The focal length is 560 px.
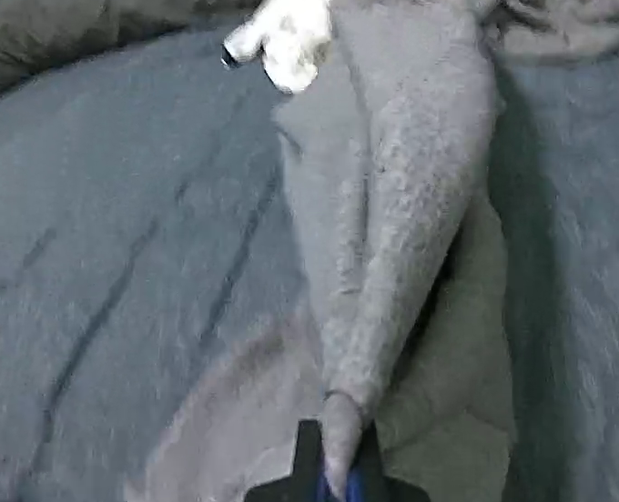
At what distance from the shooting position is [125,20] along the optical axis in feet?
3.004

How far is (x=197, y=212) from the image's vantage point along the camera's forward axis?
0.504 meters

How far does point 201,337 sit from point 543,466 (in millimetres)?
239

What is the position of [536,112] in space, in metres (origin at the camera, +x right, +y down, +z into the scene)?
(0.210, -0.133, 0.482)

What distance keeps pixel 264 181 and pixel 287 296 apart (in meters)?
0.160

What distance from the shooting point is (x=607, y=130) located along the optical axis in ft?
1.417

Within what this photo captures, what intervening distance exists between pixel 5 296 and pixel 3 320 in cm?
3.7

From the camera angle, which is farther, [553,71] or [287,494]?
[553,71]

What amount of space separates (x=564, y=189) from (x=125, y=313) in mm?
356

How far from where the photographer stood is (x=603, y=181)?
0.387 meters

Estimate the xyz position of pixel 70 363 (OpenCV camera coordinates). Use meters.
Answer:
(-0.186, 0.084, 0.400)

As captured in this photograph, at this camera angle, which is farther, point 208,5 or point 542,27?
point 208,5

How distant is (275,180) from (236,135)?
0.118 metres

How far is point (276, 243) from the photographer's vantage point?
439 mm

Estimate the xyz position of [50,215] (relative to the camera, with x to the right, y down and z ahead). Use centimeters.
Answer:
(-29.6, -4.4, 59.1)

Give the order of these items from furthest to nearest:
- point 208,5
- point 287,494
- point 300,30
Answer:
point 208,5, point 300,30, point 287,494

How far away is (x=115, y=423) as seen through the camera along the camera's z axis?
0.346 m

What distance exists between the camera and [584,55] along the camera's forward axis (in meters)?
0.530

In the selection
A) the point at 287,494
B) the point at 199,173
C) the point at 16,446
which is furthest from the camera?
the point at 199,173

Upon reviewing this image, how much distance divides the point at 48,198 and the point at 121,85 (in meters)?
0.289

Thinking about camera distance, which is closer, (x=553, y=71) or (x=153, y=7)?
(x=553, y=71)

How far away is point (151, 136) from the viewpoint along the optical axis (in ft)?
2.170

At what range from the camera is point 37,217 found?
59.7 cm
